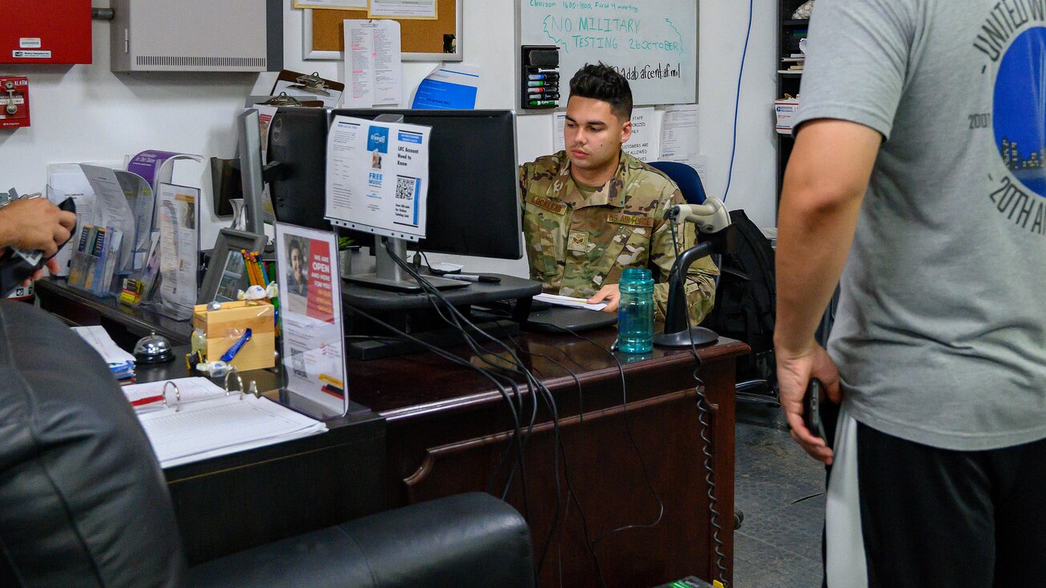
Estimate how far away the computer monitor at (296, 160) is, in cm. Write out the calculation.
Opposite edges: (296, 107), (298, 225)
Physical size ≈ 25.7 cm
Size in pixels = √((298 − 296)² + (225 − 107)²) = 118 px
Focal length ≈ 1110 px
Distance = focal length × physical size / size in pixels = 1110 × 25.7 / 118 = 241.8 cm
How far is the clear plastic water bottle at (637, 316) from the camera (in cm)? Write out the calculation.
Opposite edges: (638, 267), (633, 354)
Physical size ≈ 17.0 cm
Size in pixels = √((638 − 633)² + (354 − 267)²) = 87 px
Distance = focal length × physical size / size in pixels = 1110 × 17.0 / 87 = 216.9 cm
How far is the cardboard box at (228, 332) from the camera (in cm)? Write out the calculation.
Opposite edges: (192, 335), (275, 335)
Physical size ≈ 14.5 cm
Size in pixels = 275 − 192 = 83 px
Distance = focal length × physical size / size in pixels = 1110 × 14.5 / 83 = 193.9 cm
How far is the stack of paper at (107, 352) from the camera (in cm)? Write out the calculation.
Opposite edges: (88, 325), (133, 378)
Physical size ≈ 12.0 cm
Size in pixels = √((133 − 88)² + (378 − 325)²) = 70 px
Distance = focal length × physical size / size in pixels = 1110 × 12.0 / 70 = 190.3 cm
